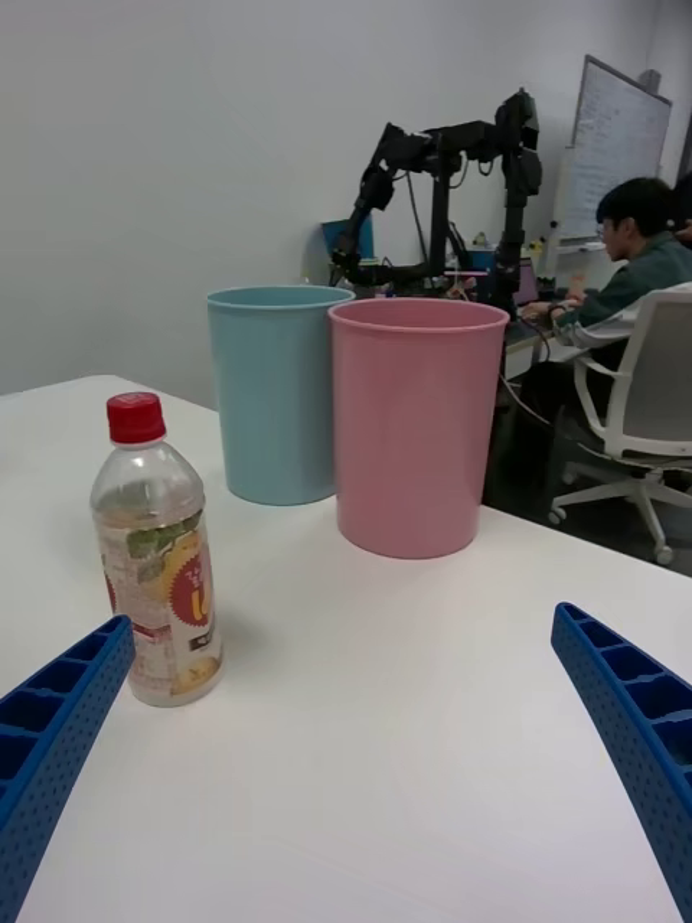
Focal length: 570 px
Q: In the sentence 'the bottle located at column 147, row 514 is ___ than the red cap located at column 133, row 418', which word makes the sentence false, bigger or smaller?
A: smaller
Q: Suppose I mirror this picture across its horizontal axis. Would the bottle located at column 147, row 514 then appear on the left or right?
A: left
